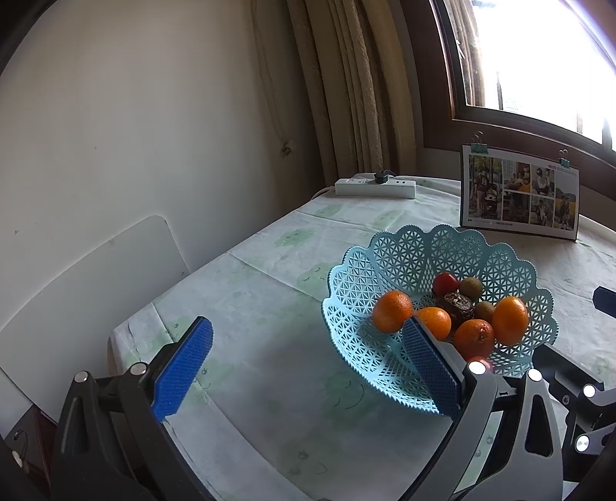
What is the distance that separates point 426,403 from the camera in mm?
111

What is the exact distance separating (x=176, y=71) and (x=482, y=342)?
802 mm

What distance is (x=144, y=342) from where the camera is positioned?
0.774 ft

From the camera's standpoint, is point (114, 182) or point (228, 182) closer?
point (114, 182)

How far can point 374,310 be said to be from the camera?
198mm

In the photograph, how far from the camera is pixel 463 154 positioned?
0.304 metres

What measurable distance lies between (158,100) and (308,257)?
1.859 feet

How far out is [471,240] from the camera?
222 millimetres

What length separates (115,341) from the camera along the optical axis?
240 millimetres

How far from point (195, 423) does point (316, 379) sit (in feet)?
0.386

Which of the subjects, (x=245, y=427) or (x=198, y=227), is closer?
(x=245, y=427)

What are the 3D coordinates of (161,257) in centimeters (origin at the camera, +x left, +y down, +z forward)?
(39.3, 1.2, 56.2)

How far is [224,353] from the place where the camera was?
21.8cm

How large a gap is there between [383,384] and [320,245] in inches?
9.88

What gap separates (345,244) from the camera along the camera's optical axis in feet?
1.159

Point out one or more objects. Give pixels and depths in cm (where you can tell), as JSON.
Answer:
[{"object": "white power strip", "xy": [375, 187], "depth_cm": 49.2}, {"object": "light blue lattice basket", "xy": [362, 292], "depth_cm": 23.0}, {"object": "clipped photo board", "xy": [519, 192]}]

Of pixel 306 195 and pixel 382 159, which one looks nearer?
pixel 382 159

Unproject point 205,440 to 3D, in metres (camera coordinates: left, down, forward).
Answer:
(0.083, 0.155, 0.137)
